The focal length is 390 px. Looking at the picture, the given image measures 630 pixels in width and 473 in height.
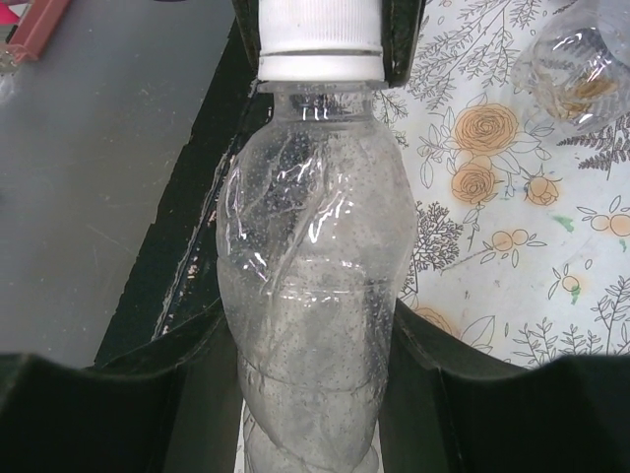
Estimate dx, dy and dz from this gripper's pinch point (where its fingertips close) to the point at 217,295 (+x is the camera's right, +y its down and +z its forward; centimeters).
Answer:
(-7.5, 2.3, 15.2)

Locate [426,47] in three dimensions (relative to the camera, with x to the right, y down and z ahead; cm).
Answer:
(8.6, -14.9, 29.7)

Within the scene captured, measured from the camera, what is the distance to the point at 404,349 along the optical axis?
8.6 cm

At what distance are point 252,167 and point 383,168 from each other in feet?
0.09

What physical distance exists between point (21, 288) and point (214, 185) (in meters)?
0.24

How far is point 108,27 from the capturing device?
1.623 ft

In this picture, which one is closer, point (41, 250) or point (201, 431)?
point (201, 431)

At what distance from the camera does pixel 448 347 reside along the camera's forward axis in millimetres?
85

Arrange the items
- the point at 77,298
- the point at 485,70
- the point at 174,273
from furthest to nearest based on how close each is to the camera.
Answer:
1. the point at 77,298
2. the point at 174,273
3. the point at 485,70

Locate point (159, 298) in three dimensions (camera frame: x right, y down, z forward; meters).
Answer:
(-0.128, 0.047, 0.318)

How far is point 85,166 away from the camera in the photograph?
0.42 metres

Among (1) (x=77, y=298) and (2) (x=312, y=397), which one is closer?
(2) (x=312, y=397)

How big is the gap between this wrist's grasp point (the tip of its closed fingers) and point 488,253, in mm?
136

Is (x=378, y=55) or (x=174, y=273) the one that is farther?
(x=174, y=273)

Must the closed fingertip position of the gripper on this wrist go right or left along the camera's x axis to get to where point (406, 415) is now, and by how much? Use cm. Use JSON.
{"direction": "right", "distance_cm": 2.1}

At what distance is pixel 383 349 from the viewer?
0.306 feet

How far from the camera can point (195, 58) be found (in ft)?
1.32

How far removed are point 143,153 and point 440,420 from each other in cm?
39.5

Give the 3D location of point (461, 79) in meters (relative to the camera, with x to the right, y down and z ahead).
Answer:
(0.105, -0.116, 0.277)

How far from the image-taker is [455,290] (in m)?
0.23

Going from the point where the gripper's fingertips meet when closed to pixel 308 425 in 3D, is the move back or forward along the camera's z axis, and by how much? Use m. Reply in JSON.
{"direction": "back", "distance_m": 0.056}

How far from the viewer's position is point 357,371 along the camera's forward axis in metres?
0.09

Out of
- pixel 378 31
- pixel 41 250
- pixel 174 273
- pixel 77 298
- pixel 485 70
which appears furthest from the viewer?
pixel 41 250

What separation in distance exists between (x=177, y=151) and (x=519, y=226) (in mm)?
297

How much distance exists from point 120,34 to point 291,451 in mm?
544

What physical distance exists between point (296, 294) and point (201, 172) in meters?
0.29

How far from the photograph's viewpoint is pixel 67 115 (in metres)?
0.47
